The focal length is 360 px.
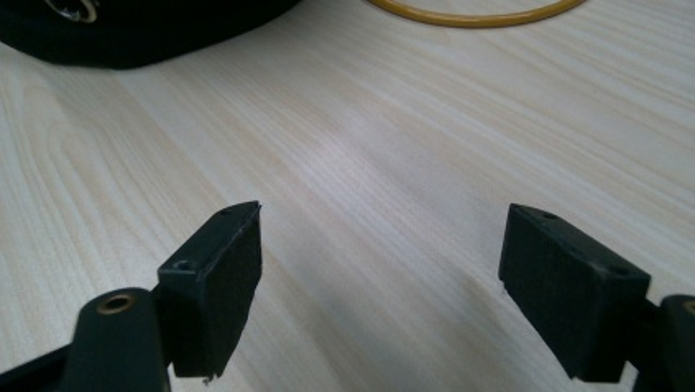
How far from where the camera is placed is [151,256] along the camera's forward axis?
0.437 feet

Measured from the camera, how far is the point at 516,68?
166 millimetres

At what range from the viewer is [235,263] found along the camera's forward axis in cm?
7.6

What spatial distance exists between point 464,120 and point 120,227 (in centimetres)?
14.8

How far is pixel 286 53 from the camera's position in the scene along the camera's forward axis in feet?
0.610

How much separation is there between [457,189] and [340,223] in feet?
0.152

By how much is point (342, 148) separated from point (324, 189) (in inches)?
0.83

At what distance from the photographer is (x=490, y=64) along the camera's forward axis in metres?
0.169

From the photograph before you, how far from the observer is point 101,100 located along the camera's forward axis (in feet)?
0.591

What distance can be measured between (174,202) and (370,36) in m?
0.126

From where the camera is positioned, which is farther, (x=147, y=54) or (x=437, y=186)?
(x=147, y=54)

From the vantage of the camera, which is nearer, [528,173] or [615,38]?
[528,173]

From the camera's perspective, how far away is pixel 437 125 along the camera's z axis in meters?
0.153

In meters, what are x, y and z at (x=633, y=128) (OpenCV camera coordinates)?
(0.116, -0.027, 0.144)

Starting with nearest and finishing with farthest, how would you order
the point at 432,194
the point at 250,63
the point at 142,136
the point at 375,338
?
the point at 375,338 → the point at 432,194 → the point at 142,136 → the point at 250,63

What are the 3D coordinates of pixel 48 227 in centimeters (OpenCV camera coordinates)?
(-12.2, 1.3, 14.4)

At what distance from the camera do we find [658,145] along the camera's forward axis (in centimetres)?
13.9

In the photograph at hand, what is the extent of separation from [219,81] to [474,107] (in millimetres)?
124

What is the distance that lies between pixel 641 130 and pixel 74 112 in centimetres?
25.8

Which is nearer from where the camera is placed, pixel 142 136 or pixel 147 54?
pixel 142 136

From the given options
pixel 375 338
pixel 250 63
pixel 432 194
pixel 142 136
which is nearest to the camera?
pixel 375 338

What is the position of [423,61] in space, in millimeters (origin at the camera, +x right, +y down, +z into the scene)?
(37, -66, 174)

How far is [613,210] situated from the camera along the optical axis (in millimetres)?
127
